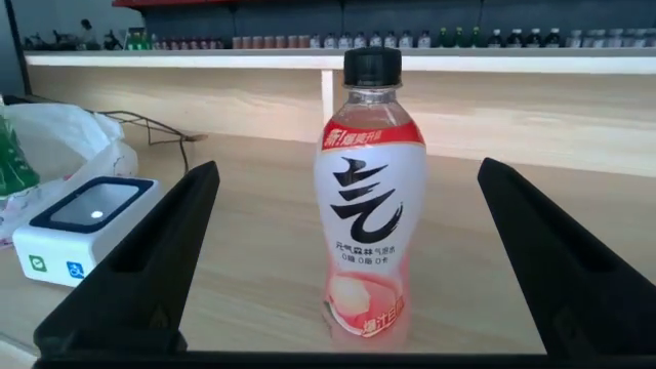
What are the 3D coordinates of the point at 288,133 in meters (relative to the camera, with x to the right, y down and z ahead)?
(-0.074, -0.103, 0.665)

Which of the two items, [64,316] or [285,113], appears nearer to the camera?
[64,316]

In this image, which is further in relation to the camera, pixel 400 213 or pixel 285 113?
pixel 285 113

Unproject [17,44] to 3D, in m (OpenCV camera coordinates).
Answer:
(-0.656, -0.302, 0.702)

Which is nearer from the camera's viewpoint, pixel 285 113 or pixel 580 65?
pixel 580 65

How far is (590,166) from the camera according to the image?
48.0 centimetres

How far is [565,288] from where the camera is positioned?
78 mm

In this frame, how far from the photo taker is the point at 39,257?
0.304 meters

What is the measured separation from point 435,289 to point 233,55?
46.2 centimetres

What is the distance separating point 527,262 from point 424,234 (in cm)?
28.8

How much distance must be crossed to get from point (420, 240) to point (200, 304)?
231mm

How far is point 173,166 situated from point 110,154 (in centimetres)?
11.5

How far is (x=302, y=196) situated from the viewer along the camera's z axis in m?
0.464

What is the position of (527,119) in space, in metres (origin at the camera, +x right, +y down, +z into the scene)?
(0.295, -0.097, 0.482)

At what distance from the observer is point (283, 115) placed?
0.652 m

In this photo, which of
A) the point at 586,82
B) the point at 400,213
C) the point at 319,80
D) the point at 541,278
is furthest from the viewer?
the point at 319,80

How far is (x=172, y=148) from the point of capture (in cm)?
66.9

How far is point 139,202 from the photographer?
1.138ft

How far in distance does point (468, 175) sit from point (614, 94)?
0.677 feet

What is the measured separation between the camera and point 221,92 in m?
0.682

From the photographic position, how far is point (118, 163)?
48.3 cm

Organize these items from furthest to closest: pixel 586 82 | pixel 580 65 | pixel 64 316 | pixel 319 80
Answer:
pixel 319 80 > pixel 586 82 > pixel 580 65 > pixel 64 316

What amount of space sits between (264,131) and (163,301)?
0.627 m
